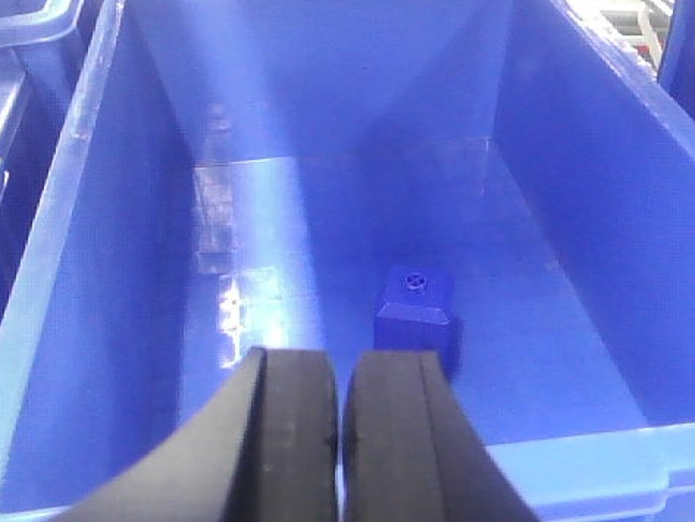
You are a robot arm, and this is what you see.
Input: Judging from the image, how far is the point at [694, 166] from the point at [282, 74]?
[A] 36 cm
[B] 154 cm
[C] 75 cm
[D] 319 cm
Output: [A] 36 cm
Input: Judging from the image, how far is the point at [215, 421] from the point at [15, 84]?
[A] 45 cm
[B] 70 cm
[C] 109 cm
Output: [A] 45 cm
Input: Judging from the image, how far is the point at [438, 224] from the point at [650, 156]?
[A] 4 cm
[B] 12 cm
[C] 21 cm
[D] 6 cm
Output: [C] 21 cm
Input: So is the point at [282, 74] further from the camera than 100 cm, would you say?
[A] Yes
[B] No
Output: [B] No
